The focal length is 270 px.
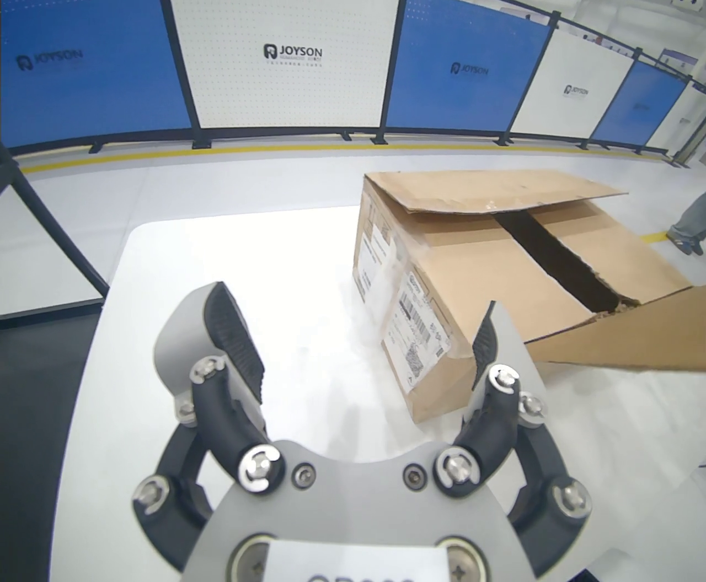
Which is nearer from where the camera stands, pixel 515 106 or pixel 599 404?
pixel 599 404

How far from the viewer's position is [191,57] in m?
1.618

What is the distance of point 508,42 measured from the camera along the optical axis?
6.939ft

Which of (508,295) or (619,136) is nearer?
(508,295)

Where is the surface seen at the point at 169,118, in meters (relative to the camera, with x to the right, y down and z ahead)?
(-1.388, -1.270, 1.827)

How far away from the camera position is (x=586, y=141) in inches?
126.43

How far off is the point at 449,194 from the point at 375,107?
2501mm

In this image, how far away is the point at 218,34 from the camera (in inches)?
62.21

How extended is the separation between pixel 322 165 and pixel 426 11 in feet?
4.466

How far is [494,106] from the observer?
2.563 metres

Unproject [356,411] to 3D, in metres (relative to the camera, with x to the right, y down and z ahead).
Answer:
(-0.002, 0.134, 0.292)

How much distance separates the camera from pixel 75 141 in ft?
5.596

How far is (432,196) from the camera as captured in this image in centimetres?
25.6

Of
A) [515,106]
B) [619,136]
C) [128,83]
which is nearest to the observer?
[128,83]

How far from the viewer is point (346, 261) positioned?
0.441 m

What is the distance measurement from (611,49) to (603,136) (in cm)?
111.3

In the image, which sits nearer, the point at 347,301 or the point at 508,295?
the point at 508,295

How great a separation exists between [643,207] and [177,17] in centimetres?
403.3

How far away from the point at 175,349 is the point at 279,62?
96.63 inches

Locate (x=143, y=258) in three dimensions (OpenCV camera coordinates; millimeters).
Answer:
(-332, -51, 391)

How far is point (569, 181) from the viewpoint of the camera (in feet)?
1.092

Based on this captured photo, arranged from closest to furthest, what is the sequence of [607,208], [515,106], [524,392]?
[524,392], [607,208], [515,106]

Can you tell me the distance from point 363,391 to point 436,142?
9.694 feet
